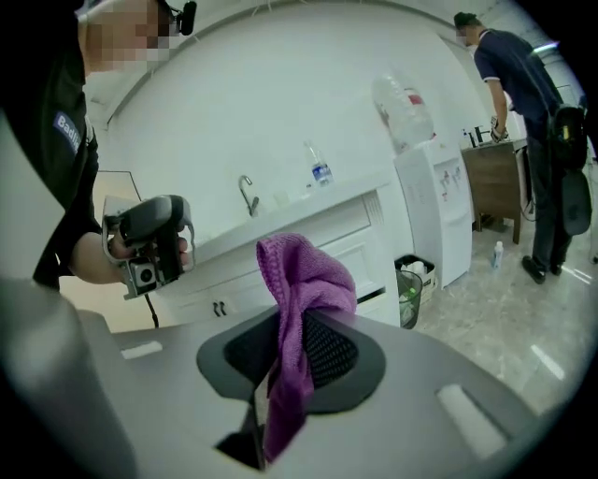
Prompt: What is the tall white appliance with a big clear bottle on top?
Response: A water dispenser.

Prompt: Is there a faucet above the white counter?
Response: Yes, there is.

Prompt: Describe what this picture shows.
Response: A wide-angle view of a gripper holding a cloth in a white room, with a person on the left holding a device, a counter with a sink, a water dispenser and another person standing at a desk on the right.

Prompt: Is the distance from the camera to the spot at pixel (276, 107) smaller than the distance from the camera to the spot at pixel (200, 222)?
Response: yes

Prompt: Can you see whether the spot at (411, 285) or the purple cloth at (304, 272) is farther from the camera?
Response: That's the spot at (411, 285).

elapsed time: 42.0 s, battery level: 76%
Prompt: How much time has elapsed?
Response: The elapsed time is 42.0 seconds.

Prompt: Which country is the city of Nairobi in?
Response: Kenya.

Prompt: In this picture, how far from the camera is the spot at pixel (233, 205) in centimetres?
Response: The spot at pixel (233, 205) sits about 82.6 centimetres away.

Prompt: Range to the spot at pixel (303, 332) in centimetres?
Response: Looks like 9.1 centimetres.

